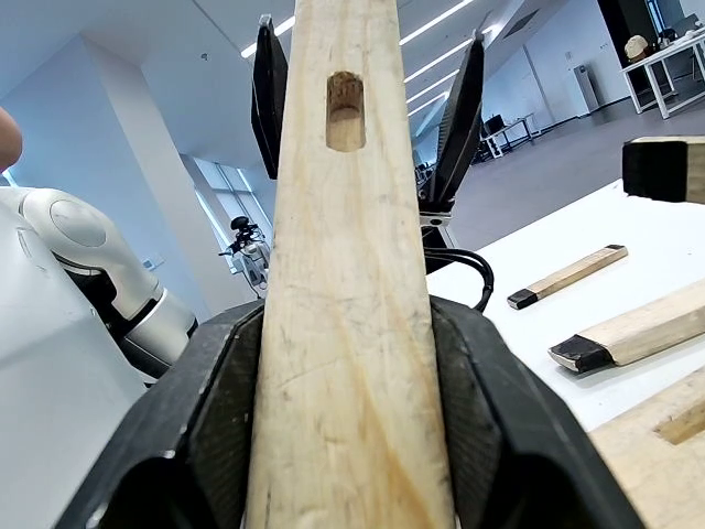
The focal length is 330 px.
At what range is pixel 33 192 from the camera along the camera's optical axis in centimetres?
26.4

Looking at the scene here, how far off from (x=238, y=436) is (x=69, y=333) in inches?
9.26

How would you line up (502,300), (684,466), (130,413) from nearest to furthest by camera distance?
(130,413) → (684,466) → (502,300)

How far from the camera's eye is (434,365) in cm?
7.1

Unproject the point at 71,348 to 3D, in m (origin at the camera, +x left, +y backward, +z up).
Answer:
(0.185, -0.224, -0.042)

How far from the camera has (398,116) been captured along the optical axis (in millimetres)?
97

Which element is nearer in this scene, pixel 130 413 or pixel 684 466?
pixel 130 413

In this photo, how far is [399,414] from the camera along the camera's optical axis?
66 mm

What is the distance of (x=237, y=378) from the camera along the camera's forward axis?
0.063m

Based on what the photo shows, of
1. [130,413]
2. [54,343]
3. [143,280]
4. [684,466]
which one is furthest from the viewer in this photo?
[143,280]

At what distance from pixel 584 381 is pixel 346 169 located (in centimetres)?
26.2

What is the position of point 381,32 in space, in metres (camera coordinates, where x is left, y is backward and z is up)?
(-0.011, -0.111, 0.084)

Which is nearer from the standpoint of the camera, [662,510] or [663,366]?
[662,510]

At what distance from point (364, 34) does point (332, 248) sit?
0.079 meters

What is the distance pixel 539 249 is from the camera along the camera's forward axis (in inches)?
20.49

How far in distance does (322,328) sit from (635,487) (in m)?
0.176

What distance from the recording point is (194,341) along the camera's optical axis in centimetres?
6.7

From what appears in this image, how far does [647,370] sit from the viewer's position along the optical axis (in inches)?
9.10

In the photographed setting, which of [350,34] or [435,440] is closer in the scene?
[435,440]

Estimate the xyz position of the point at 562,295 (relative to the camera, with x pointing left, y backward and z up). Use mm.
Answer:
(-240, -375, -11)

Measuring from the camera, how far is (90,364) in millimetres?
232

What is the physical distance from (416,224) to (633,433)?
0.181 m

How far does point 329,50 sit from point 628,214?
1.746 feet
